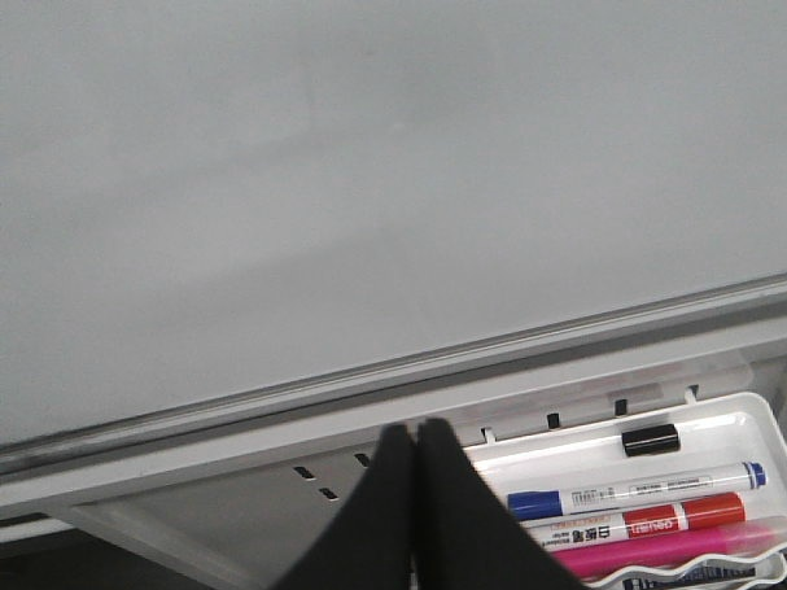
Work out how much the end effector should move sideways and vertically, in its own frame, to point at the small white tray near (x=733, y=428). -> right 7 in / down 5 in
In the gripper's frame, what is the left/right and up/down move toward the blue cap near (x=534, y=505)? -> right 3 in / down 7 in
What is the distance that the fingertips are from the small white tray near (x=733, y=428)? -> 13 in
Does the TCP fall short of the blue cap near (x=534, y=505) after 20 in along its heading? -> no
